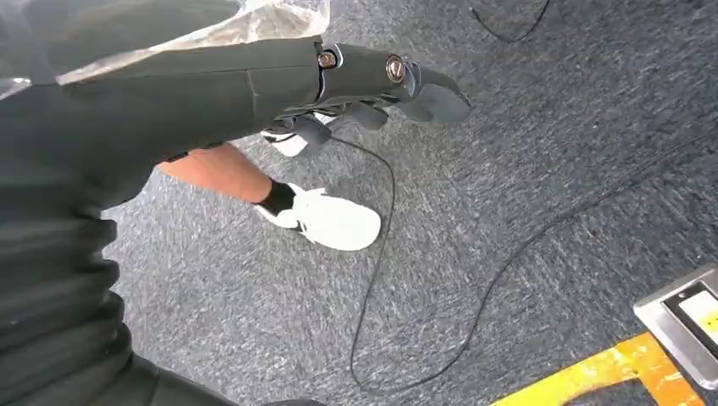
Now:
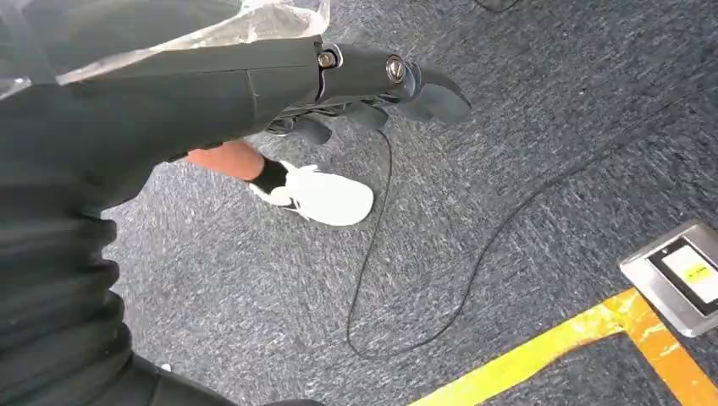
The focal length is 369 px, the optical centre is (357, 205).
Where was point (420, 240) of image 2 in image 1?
[427, 270]
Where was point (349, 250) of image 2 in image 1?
[354, 276]
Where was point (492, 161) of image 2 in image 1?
[502, 191]
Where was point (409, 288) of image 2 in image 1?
[414, 318]
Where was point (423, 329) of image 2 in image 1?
[428, 362]
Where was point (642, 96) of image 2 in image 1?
[657, 133]
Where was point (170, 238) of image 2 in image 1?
[176, 253]
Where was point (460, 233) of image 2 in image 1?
[467, 264]
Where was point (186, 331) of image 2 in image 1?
[187, 349]
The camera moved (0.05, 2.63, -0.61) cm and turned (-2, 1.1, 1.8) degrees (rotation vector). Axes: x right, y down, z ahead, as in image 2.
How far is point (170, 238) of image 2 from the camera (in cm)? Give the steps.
Match in image 1: (176, 253)
Lens distortion: small
Without the rotation = (176, 253) rotated by (2, -1.1, -1.8) degrees = (169, 246)
Shift in y = 246 - 238 = 8 px, too small to triangulate
Depth by eye ~ 111.5 cm
